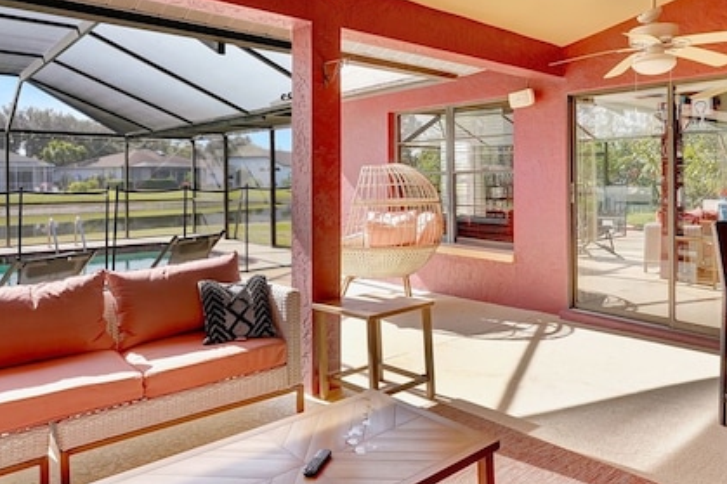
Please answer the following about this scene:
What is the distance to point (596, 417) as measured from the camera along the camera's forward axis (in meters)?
3.24

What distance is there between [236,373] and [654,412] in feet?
7.89

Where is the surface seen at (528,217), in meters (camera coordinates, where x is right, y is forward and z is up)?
(1.73, 5.88, 0.26)

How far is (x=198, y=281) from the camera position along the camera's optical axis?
341 cm

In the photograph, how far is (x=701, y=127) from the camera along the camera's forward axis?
4619mm

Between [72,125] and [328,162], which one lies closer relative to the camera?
[328,162]

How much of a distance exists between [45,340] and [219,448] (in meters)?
1.37

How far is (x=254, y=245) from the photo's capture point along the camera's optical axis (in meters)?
9.47

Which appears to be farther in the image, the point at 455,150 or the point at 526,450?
the point at 455,150

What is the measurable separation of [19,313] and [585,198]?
15.6 ft

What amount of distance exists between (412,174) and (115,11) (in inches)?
117

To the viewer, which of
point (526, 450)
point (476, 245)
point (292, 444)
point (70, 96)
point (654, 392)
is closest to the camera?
point (292, 444)

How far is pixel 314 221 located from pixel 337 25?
1302 mm

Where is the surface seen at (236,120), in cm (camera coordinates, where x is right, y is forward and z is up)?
(-170, 758, 164)

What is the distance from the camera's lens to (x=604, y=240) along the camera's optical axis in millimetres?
5416

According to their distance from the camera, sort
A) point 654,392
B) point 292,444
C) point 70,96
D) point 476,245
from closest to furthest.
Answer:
point 292,444 → point 654,392 → point 476,245 → point 70,96

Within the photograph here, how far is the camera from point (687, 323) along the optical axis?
15.7 feet

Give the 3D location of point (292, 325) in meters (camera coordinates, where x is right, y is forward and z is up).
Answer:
(-0.41, 3.30, -0.48)

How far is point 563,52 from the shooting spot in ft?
17.7

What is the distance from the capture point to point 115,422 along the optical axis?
262 centimetres

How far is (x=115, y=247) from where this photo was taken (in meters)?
8.75

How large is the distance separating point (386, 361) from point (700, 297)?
2.75 metres

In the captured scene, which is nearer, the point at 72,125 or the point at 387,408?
the point at 387,408
